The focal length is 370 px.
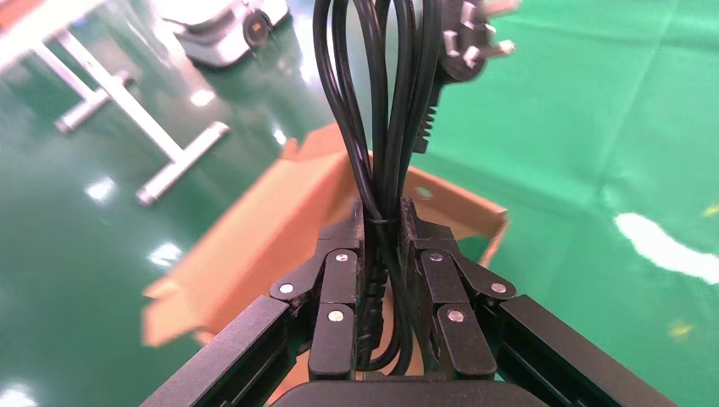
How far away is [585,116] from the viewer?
42.0 cm

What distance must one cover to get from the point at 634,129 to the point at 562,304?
0.220m

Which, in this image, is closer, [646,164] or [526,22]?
[646,164]

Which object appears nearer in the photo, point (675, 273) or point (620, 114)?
point (675, 273)

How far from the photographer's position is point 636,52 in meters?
0.446

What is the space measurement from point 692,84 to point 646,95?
0.152ft

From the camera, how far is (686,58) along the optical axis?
42.5 centimetres

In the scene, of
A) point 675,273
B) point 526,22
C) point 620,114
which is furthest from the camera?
point 526,22

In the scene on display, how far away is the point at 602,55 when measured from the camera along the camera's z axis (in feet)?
1.501

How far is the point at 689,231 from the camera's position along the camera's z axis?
1.090 ft

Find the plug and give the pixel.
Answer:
(464, 38)

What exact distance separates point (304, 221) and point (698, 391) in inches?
14.29

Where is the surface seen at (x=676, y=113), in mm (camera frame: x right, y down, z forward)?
(340, -102, 393)

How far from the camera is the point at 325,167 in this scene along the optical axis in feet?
1.377

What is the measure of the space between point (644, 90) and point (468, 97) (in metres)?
0.195

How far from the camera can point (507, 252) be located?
36.3 cm

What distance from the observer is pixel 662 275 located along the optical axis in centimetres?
31.9

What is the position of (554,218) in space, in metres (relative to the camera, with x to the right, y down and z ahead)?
(0.194, 0.010, 0.369)
